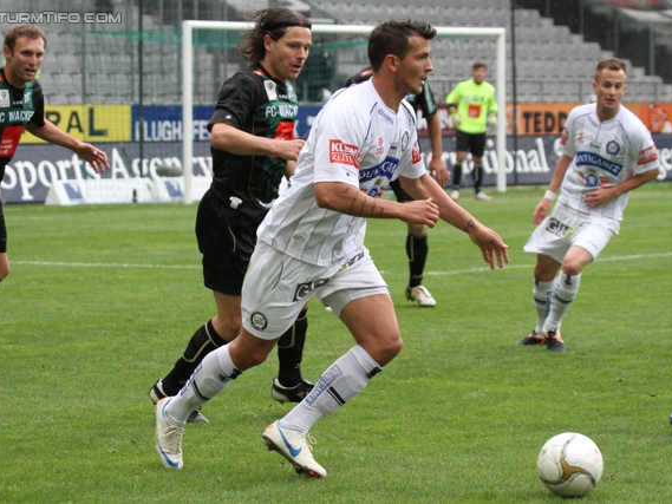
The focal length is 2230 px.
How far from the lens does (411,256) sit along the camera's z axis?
20015mm

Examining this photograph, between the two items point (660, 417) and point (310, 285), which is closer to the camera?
point (310, 285)

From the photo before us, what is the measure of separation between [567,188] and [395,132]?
7.17m

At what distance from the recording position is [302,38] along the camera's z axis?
11523 millimetres

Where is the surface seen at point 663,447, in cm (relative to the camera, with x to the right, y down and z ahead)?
(153, 92, 1044)

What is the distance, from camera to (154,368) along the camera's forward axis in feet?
47.6

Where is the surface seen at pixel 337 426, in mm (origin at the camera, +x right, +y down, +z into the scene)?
(6, 900, 11484)

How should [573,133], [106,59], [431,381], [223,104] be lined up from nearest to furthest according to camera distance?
[223,104]
[431,381]
[573,133]
[106,59]

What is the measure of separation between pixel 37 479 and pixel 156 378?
14.5 ft

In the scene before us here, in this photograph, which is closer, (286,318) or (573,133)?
(286,318)

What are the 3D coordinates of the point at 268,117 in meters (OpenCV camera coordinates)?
(-0.36, -0.71, 11.79)

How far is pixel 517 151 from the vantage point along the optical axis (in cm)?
4934

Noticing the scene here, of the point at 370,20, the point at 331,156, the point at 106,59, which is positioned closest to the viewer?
the point at 331,156

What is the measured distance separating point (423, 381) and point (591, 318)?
503cm

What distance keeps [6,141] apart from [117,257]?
12105mm

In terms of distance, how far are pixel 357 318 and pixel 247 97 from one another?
87.2 inches

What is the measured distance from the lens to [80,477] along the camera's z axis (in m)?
9.63

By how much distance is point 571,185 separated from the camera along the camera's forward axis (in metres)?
16.5

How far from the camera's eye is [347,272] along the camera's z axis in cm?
972

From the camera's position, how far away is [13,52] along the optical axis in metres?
13.8

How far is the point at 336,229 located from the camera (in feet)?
31.4

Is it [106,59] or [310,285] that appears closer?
[310,285]

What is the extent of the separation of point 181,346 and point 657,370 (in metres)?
3.67
